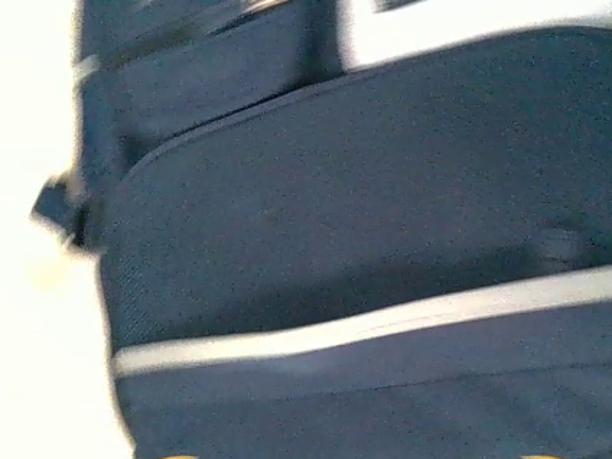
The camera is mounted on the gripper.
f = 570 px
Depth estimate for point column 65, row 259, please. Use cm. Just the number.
38.9

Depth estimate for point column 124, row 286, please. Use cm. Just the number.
27.0

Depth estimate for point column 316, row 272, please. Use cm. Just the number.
21.6

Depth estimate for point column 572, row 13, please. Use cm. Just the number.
19.4

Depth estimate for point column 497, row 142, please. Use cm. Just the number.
18.8

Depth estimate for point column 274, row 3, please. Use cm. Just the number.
25.6

